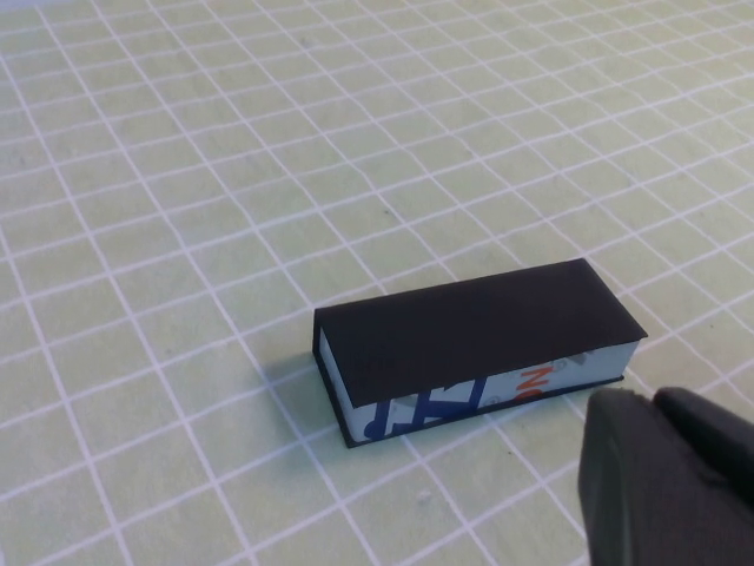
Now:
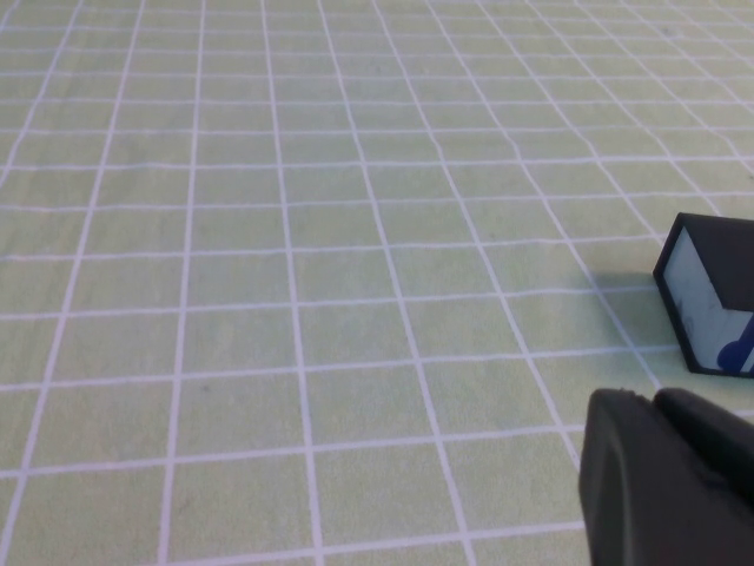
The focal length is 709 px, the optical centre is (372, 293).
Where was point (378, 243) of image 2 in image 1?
[57, 398]
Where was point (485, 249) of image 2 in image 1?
[164, 370]
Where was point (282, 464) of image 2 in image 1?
out of view
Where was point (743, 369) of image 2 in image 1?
[386, 433]
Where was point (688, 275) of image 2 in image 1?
[331, 365]
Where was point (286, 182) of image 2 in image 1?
out of view
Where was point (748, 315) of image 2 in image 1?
[374, 405]
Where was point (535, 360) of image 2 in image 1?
[222, 485]
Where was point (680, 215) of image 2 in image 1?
[315, 312]
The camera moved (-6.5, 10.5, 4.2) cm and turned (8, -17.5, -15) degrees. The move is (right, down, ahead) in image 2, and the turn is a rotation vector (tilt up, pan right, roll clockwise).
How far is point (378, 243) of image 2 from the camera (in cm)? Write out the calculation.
Match in image 1: (57, 398)
Lens distortion: small
With the camera's turn undone = (57, 398) rotated by (-8, 17.5, 15) degrees = (258, 434)
Parallax in y = 434 - 243 = 191 px
Pixels from centre = 434 - 293 = 141 px
Depth = (focal length * move down - pixels from centre * move ahead) / parallax = (709 * 10.5 - 141 * 4.2) / 191 = (7444.5 - 592.2) / 191 = 6852.3 / 191 = 35.9 cm
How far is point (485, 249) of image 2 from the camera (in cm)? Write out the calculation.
Match in image 1: (164, 370)
Lens distortion: small
With the camera's turn undone = (164, 370) rotated by (-8, 17.5, 15) degrees = (357, 438)
Parallax in y = 438 - 249 = 189 px
Pixels from centre = 438 - 293 = 145 px
Depth = (focal length * move down - pixels from centre * move ahead) / parallax = (709 * 10.5 - 145 * 4.2) / 189 = (7444.5 - 609) / 189 = 6835.5 / 189 = 36.2 cm
